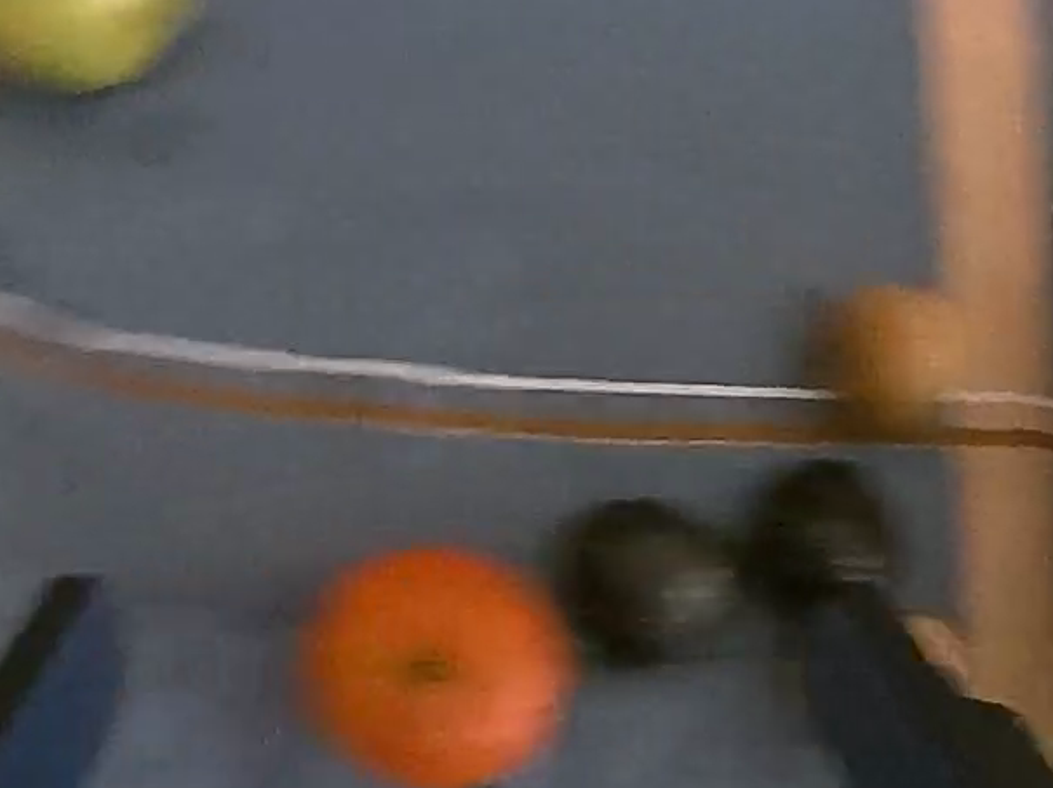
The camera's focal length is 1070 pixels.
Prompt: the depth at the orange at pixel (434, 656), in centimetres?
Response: about 14.2 centimetres

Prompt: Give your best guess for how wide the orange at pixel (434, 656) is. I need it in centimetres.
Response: about 3.9 centimetres

